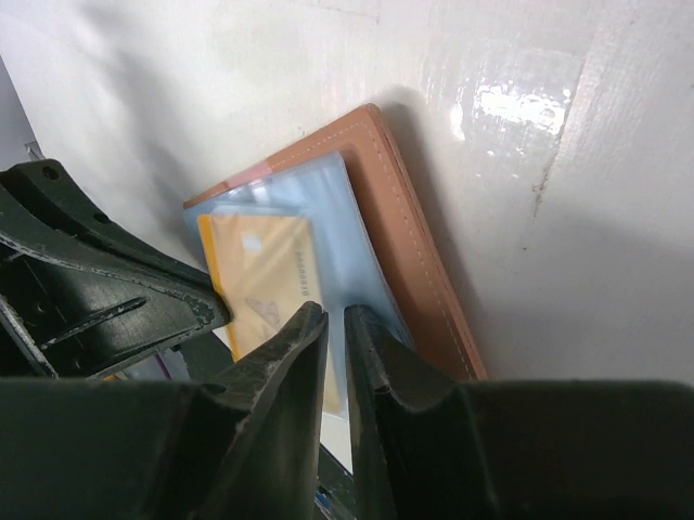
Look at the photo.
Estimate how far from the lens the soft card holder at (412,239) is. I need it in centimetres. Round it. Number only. 11
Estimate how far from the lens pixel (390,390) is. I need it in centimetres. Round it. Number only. 7
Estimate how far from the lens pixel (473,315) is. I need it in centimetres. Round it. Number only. 12
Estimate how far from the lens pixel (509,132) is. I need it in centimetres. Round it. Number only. 9
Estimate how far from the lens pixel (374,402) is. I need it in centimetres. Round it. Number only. 7
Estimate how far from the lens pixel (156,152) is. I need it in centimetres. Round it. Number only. 24
